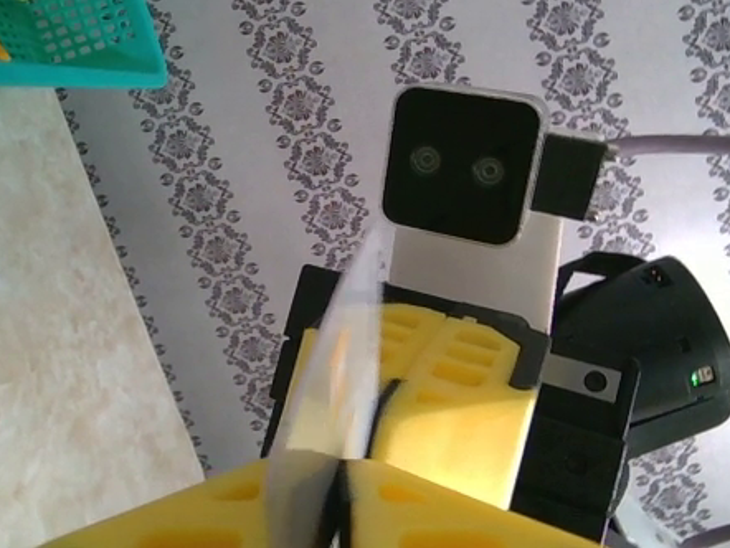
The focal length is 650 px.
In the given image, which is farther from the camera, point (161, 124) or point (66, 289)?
point (161, 124)

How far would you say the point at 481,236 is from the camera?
190mm

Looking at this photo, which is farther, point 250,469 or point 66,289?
point 66,289

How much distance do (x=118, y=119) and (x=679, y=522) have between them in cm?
76.0

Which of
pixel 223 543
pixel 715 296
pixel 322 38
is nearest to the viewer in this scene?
pixel 223 543

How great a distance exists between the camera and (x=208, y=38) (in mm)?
639

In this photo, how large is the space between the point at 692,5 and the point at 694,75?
0.063m

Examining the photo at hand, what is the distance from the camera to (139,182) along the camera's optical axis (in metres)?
0.677

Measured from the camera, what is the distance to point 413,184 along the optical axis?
0.628 feet

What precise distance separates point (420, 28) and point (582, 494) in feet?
1.768

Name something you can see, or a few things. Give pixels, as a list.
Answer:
- card (337, 380)

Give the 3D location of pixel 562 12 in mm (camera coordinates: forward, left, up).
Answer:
(621, -186, 248)

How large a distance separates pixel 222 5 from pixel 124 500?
18.46 inches

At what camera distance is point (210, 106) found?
65.6cm

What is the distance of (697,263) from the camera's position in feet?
2.229

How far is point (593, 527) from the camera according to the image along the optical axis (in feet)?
0.583

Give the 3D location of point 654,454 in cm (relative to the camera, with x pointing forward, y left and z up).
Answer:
(73.9, -31.6, -19.7)

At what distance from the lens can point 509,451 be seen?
5.06 inches
